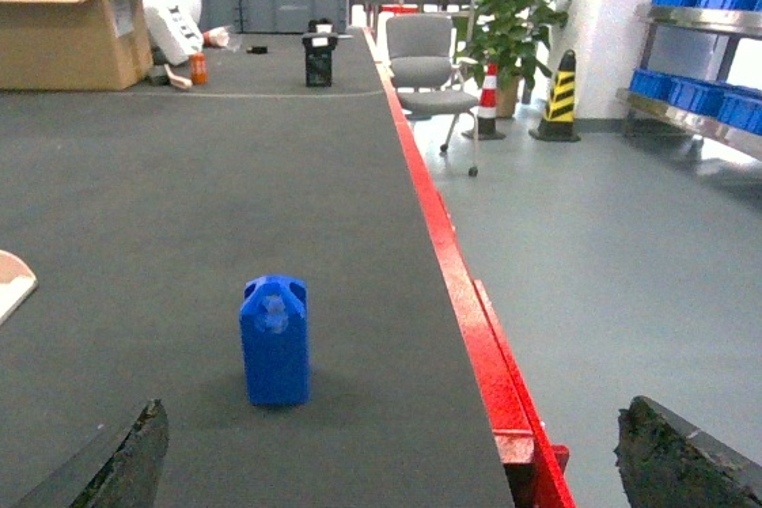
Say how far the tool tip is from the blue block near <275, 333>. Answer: The blue block near <275, 333> is 28.2 centimeters away.
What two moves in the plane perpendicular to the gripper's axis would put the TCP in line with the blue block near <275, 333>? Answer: Go 5.5 centimeters to the left and 15.0 centimeters down.
